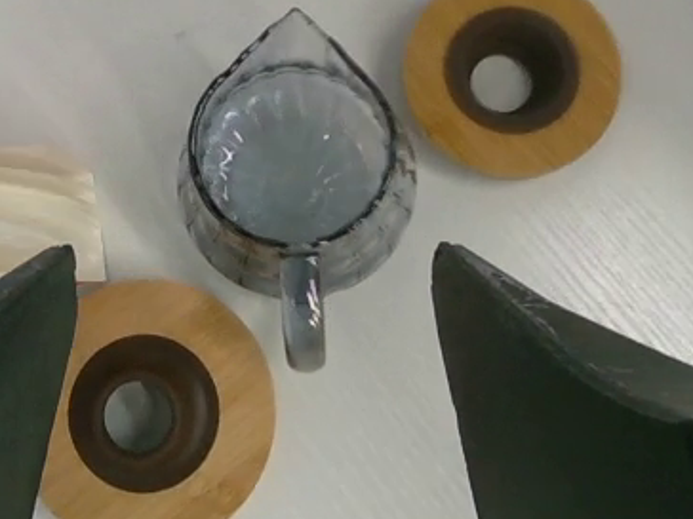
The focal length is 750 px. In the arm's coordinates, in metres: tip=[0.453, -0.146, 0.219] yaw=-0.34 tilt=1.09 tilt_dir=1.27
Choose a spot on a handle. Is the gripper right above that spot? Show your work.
Handle: pixel (299, 270)
Where the gripper would land: (285, 290)
Gap right in the image ≈ 0.005 m
Gap up in the image ≈ 0.007 m
Image right, in the arm's axes = (cos(yaw), sin(yaw)) = (cos(-0.34), sin(-0.34)) = (0.943, -0.333)
Image up, in the arm's axes = (-sin(yaw), cos(yaw)) = (0.333, 0.943)
Move = gap right × image right + gap up × image up = 0.005 × (0.943, -0.333) + 0.007 × (0.333, 0.943) = (0.007, 0.005) m
Target = tip + move = (0.453, -0.146) + (0.007, 0.005) = (0.460, -0.141) m
Distance to move = √(0.007² + 0.005²) = 0.009 m
Lined up (within 0.02 m)? 0.009 < 0.02, so yes
